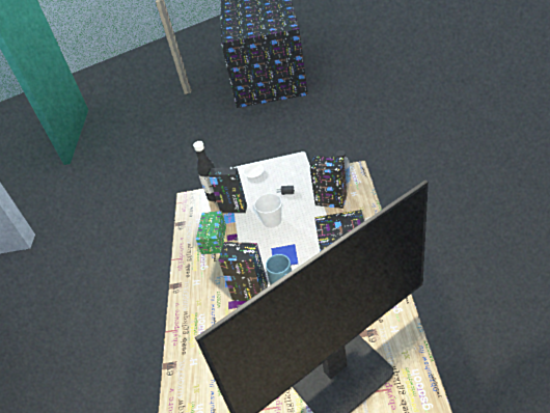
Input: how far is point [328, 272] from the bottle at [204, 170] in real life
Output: 0.84 meters
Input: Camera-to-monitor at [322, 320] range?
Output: 1.10 meters
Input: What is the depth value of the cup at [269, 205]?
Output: 1.73 meters
